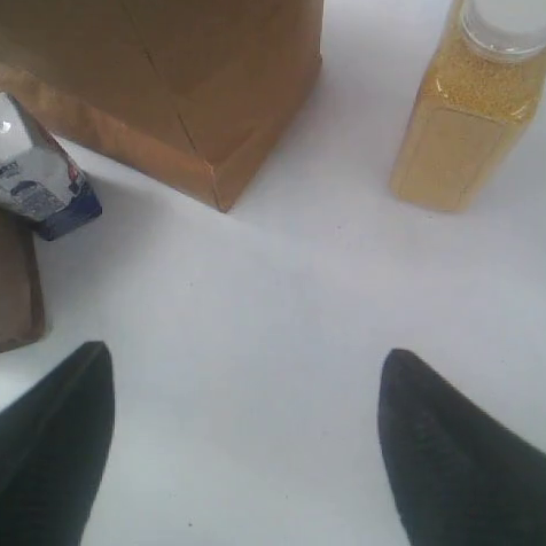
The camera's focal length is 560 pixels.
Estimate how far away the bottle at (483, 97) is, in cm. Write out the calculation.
Real size ≈ 5.3 cm
Opposite edges: (423, 78), (534, 114)
Apparent size = sqrt((534 - 423)^2 + (114 - 78)^2) = 117 px
Depth = focal length * real size / apparent size = 560 * 5.3 / 117 = 25.4 cm
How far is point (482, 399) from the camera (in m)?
0.343
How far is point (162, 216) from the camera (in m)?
0.408
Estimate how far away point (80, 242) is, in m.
0.407
